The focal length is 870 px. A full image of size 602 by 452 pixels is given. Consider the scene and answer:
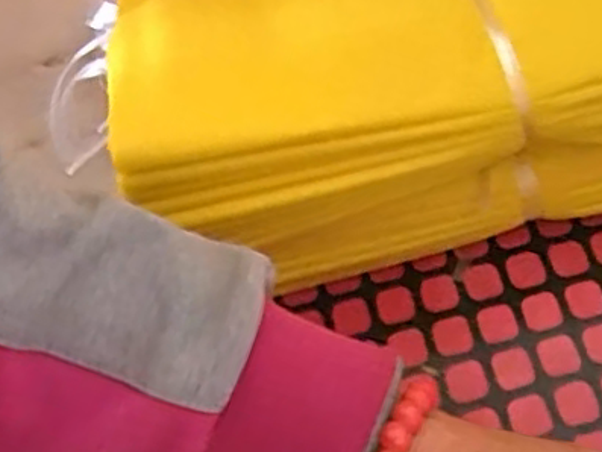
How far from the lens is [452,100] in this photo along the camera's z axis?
39.0 centimetres

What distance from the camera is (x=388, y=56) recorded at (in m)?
0.398

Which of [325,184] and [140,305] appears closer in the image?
[140,305]

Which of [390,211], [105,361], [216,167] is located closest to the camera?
[105,361]

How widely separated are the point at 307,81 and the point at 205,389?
15.7cm

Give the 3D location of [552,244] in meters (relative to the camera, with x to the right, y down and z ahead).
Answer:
(0.143, 0.011, 0.487)

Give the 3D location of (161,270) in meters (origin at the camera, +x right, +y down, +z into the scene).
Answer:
(-0.049, 0.015, 0.321)

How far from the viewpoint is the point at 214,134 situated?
0.384 metres

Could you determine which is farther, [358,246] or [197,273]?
[358,246]

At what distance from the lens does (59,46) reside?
1.976 ft

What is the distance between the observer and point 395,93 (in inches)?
15.29

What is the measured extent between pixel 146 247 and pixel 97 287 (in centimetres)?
2.1

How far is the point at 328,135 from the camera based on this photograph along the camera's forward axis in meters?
0.386

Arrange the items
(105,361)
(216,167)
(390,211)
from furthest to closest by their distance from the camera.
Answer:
(390,211)
(216,167)
(105,361)

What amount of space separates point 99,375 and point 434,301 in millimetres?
226

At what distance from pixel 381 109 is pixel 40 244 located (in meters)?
0.155

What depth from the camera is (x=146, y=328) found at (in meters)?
0.313

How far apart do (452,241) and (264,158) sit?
135 millimetres

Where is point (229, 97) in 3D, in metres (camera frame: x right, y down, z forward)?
(-0.032, -0.057, 0.391)

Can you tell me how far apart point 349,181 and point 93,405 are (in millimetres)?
152

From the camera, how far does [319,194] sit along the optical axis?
407mm

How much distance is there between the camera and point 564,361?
0.459m

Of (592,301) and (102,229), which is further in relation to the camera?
(592,301)
